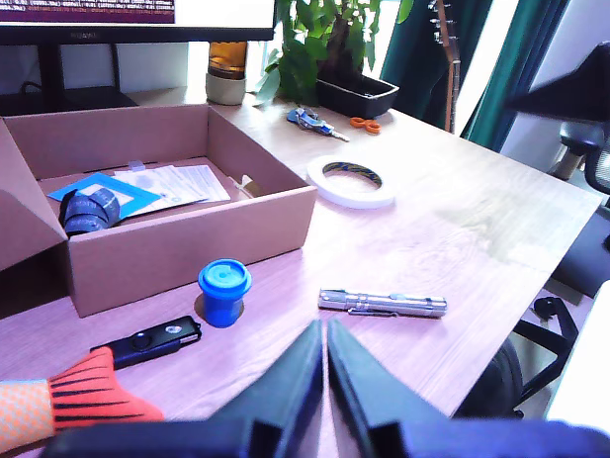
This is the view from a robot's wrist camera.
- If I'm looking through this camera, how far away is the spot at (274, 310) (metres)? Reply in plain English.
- The z-distance from the camera to the spot at (274, 310) is 0.360 metres.
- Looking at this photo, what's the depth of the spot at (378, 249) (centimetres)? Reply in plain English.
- The z-distance from the camera to the spot at (378, 249) is 45.8 centimetres.
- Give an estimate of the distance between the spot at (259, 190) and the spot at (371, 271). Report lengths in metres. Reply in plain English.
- From the spot at (259, 190) to the spot at (371, 271) it is 0.149 metres.
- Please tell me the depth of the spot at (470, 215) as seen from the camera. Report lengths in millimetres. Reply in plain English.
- In camera coordinates, the spot at (470, 215) has a depth of 558 millimetres.
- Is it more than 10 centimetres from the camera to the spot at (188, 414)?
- yes
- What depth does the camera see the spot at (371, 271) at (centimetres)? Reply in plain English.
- Seen from the camera, the spot at (371, 271) lies at a depth of 42.5 centimetres.
